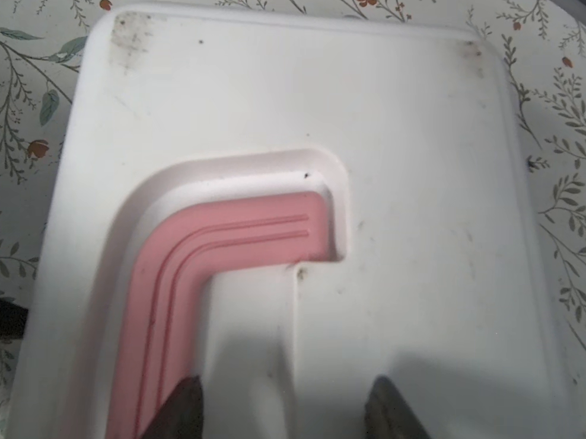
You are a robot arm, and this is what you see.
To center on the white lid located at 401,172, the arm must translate right.
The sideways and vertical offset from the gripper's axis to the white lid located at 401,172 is 35 mm to the right and 37 mm up.
